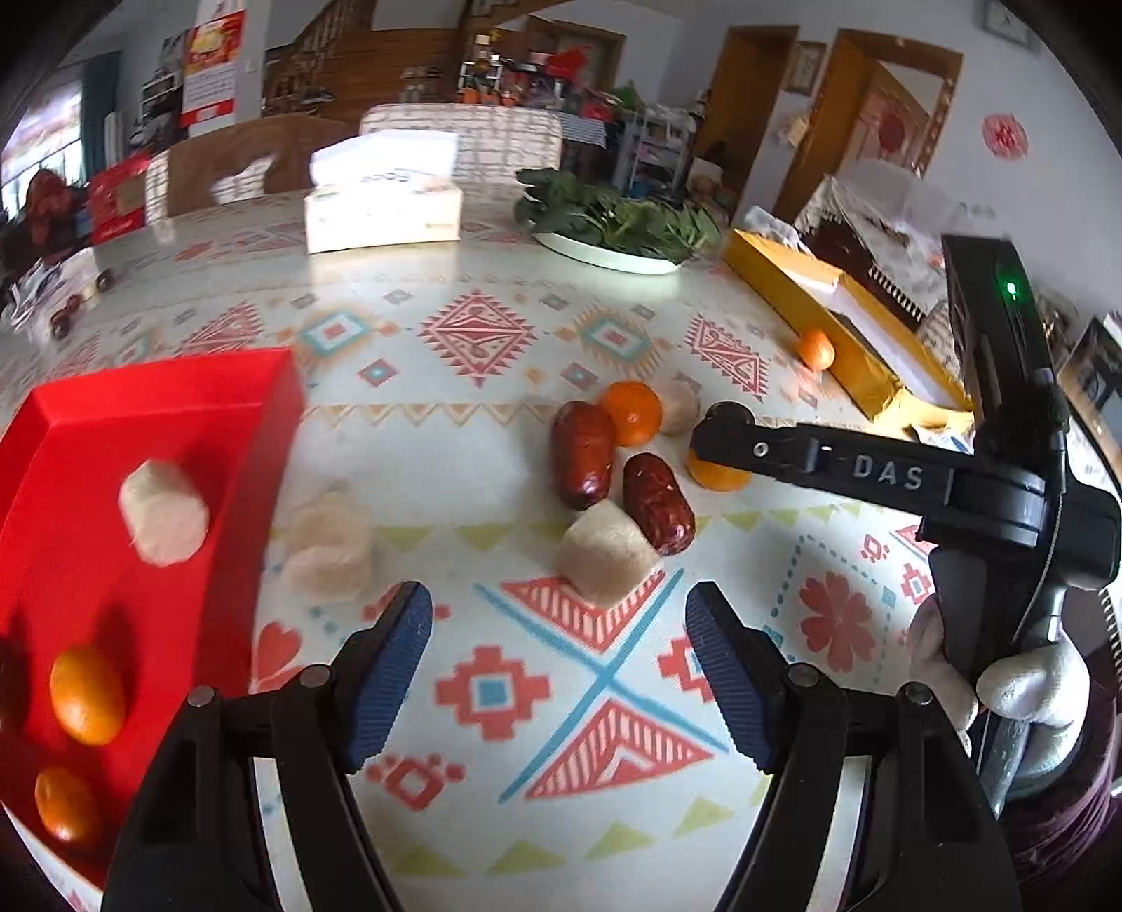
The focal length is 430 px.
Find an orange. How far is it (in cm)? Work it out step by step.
Pixel: (632, 412)
Edge pixels: (618, 381), (649, 441)
Span in pixels = √((649 - 618)² + (441 - 381)²) = 68 px
Physical span ≈ 3.2 cm
Depth = focal length · physical span / span in pixels = 430 · 3.2 / 68 = 20.2 cm
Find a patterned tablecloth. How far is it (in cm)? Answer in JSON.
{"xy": [491, 702], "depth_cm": 12.6}
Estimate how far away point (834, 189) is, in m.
1.219
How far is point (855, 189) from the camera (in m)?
1.152
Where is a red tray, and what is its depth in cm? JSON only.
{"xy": [211, 421], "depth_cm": 16.8}
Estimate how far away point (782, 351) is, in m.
0.336
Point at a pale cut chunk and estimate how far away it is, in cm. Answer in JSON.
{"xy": [607, 562], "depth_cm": 14.5}
